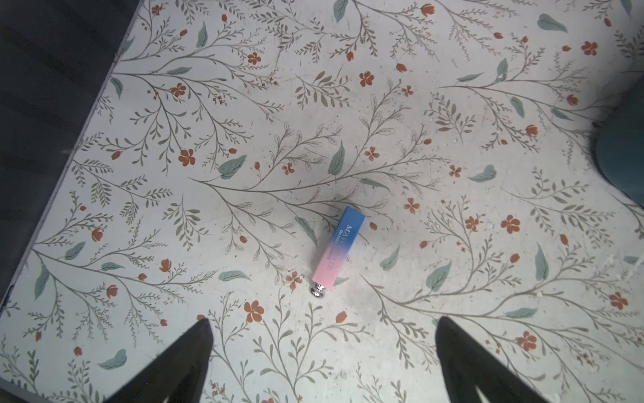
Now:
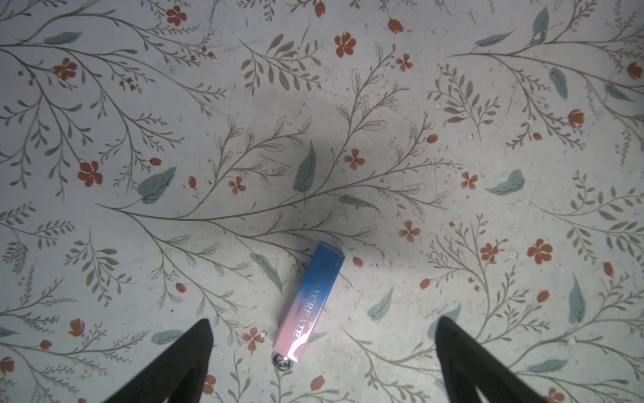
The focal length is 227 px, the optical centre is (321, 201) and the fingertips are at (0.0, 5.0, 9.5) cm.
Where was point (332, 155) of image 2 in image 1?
[356, 150]
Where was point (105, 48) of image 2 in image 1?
[206, 77]
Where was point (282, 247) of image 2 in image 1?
[318, 213]
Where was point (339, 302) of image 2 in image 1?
[359, 255]
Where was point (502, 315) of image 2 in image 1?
[483, 271]
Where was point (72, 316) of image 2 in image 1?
[163, 257]
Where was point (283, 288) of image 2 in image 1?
[318, 243]
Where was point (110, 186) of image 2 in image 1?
[200, 166]
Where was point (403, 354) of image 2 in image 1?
[407, 298]
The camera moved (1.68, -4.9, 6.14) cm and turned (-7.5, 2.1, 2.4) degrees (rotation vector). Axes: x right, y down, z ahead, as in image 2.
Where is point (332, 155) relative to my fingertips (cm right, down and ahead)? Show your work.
Match in image 1: (356, 150)
Lens distortion: small
Without the rotation = (356, 150) rotated by (7.5, -2.1, -2.4) degrees = (346, 117)
Parallax in y = 117 - 155 = -38 px
Pixels from centre = 117 - 201 = -84 px
Depth = (focal length · move down - pixels from centre · move ahead) / parallax = (227 · (-4.9) - (-84) · 6.14) / (-38) = (-1112.3 - (-515.76)) / (-38) = -596.54 / (-38) = 15.7 cm
Right of the camera ≈ 0.7 cm
Down from the camera ≈ -2.9 cm
Offset = (right, down, depth) - fingertips = (0.7, -2.9, 15.7) - (0.0, 5.0, 9.5) = (0.7, -7.9, 6.2) cm
Would closing now pinch that exact spot? no
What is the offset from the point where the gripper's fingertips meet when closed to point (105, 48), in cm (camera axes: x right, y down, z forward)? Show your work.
Match in image 1: (206, 77)
Lens distortion: small
Without the rotation = (206, 77) rotated by (7.5, -2.1, -2.4) degrees = (178, 38)
Parallax in x = 178 - 105 = 73 px
Pixels from centre = 178 - 321 = -143 px
Depth = (focal length · move right - pixels from centre · move ahead) / parallax = (227 · 1.68 - (-143) · 6.14) / 73 = (381.36 - (-878.02)) / 73 = 1259.38 / 73 = 17.3 cm
Right of the camera ≈ -16.5 cm
Down from the camera ≈ -11.0 cm
Offset = (right, down, depth) - fingertips = (-16.5, -11.0, 17.3) - (0.0, 5.0, 9.5) = (-16.5, -16.0, 7.8) cm
Would closing now pinch that exact spot? no
